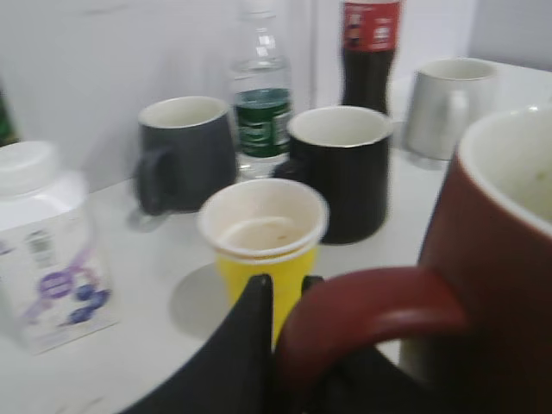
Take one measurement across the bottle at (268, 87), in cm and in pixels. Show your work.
Physical size ≈ 5.4 cm
Endpoints: (233, 89), (290, 87)
Size in pixels = √((290 - 233)² + (89 - 87)²) = 57 px
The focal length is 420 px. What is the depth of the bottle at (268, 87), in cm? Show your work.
Depth = focal length × physical size / size in pixels = 420 × 5.4 / 57 = 39.8 cm
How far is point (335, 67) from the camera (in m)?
0.58
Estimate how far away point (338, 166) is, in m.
0.31
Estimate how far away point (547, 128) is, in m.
0.09
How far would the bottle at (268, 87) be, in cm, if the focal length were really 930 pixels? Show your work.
Depth = focal length × physical size / size in pixels = 930 × 5.4 / 57 = 88.1 cm
